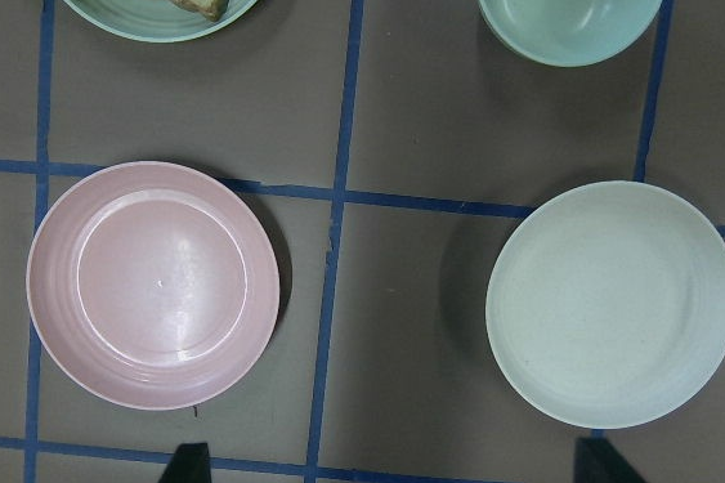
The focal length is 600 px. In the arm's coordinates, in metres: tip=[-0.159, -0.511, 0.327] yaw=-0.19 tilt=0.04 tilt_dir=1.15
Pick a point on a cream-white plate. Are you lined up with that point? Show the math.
Cream-white plate: pixel (612, 303)
Spot straight below the gripper: (356, 278)
Gap right in the image ≈ 0.211 m
Gap up in the image ≈ -0.025 m
Image right, in the arm's axes = (cos(yaw), sin(yaw)) = (cos(-0.19), sin(-0.19)) = (0.982, -0.189)
Image up, in the arm's axes = (-sin(yaw), cos(yaw)) = (0.189, 0.982)
Move = gap right · image right + gap up · image up = 0.211 · (0.982, -0.189) + (-0.025) · (0.189, 0.982) = (0.202, -0.064) m
New position = tip + move = (-0.159, -0.511) + (0.202, -0.064) = (0.043, -0.575) m
Distance to move = √(0.202² + (-0.064)²) = 0.212 m
Lined up (within 0.02 m)? 0.212 ≥ 0.02, so no
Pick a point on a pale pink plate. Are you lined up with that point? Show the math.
Pale pink plate: pixel (153, 285)
Spot straight below the gripper: (356, 278)
Gap right in the image ≈ -0.170 m
Gap up in the image ≈ -0.002 m
Image right, in the arm's axes = (cos(yaw), sin(yaw)) = (cos(-0.19), sin(-0.19)) = (0.982, -0.189)
Image up, in the arm's axes = (-sin(yaw), cos(yaw)) = (0.189, 0.982)
Move = gap right · image right + gap up · image up = -0.170 · (0.982, -0.189) + (-0.002) · (0.189, 0.982) = (-0.167, 0.030) m
New position = tip + move = (-0.159, -0.511) + (-0.167, 0.030) = (-0.326, -0.481) m
Distance to move = √((-0.167)² + 0.030²) = 0.170 m
Lined up (within 0.02 m)? 0.170 ≥ 0.02, so no
